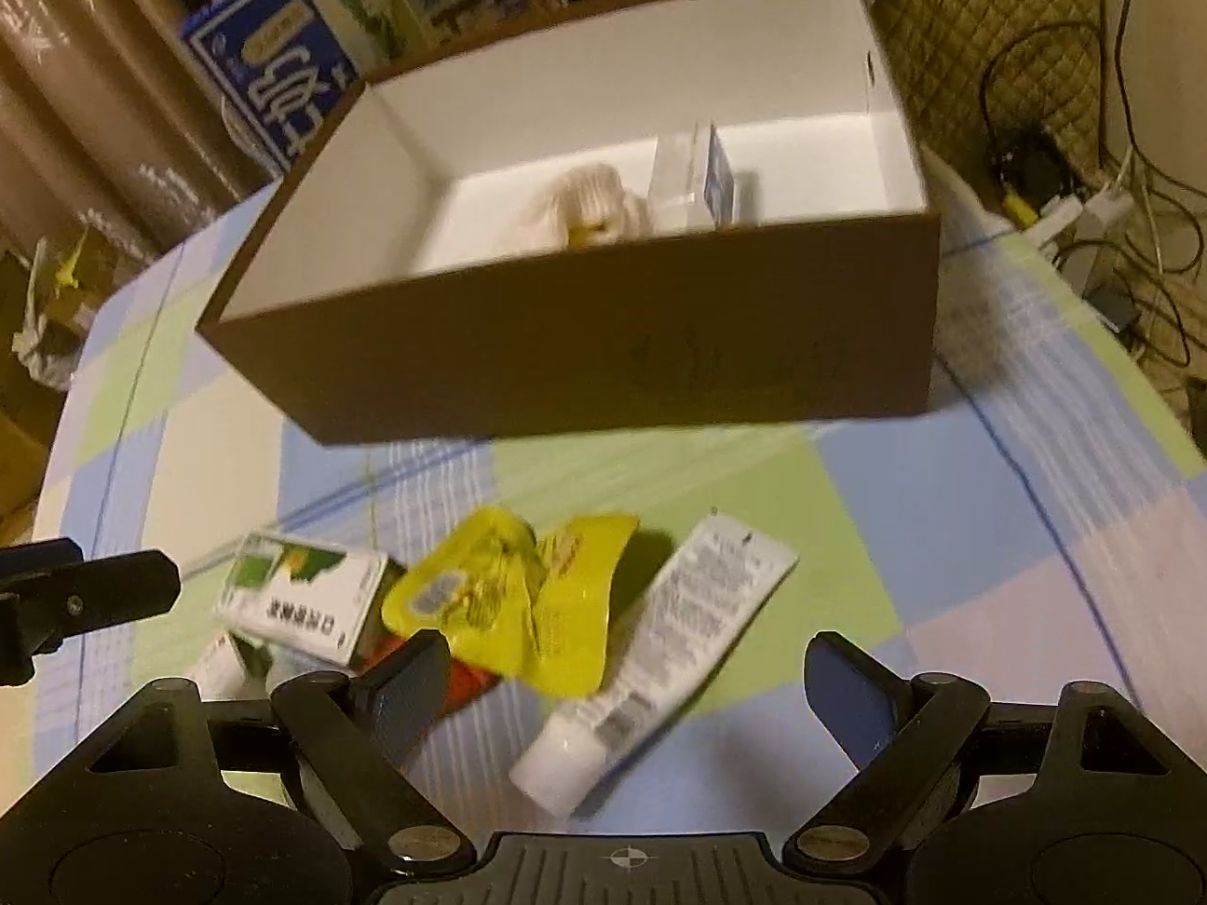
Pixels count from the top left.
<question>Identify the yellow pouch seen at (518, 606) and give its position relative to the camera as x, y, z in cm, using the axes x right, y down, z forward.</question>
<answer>(-4.4, 5.1, 27.0)</answer>
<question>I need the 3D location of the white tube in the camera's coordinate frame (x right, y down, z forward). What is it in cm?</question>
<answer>(2.8, 5.0, 27.3)</answer>
